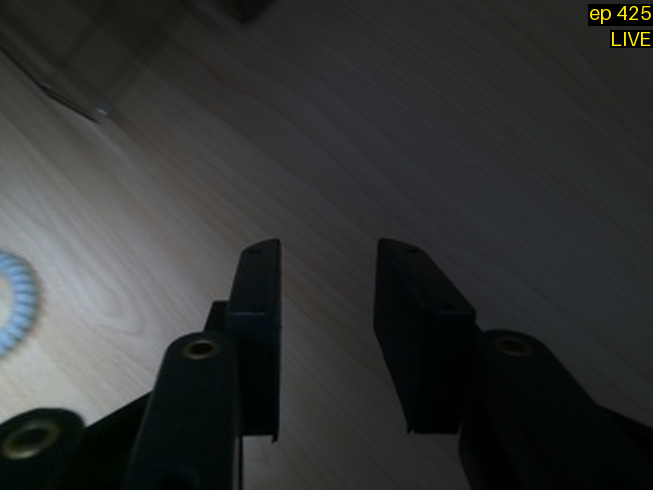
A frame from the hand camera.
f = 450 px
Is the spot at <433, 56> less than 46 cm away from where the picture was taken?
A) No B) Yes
B)
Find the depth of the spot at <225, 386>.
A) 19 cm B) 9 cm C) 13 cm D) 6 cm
D)
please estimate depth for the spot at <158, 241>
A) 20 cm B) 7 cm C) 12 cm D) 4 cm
A)
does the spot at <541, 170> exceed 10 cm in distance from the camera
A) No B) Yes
B)
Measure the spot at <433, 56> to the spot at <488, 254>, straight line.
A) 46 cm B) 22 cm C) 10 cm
C)
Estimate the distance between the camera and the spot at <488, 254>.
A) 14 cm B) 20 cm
B)
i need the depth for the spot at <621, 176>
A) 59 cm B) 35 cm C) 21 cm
C)
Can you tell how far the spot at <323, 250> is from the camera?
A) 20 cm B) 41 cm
A)
